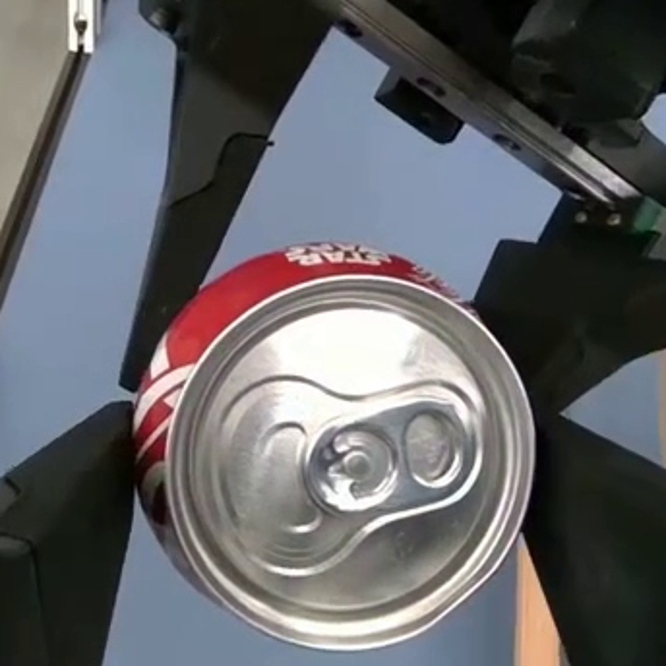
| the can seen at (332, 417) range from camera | 88 millimeters. |
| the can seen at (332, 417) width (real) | 59 millimeters. |
